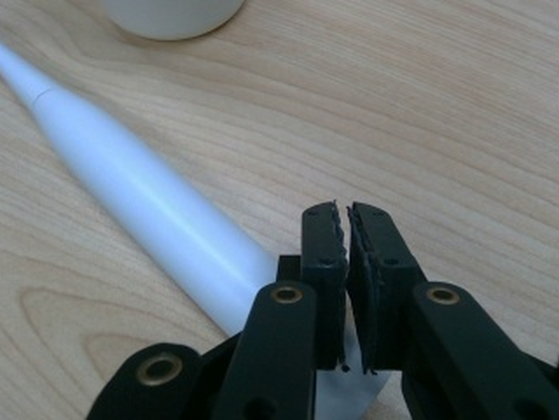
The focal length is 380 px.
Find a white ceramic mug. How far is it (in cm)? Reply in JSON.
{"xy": [159, 20], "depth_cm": 16.0}
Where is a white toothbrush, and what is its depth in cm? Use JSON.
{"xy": [207, 252], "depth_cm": 9.7}
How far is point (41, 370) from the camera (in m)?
0.115
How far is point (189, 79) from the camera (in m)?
0.163
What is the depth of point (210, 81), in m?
0.163
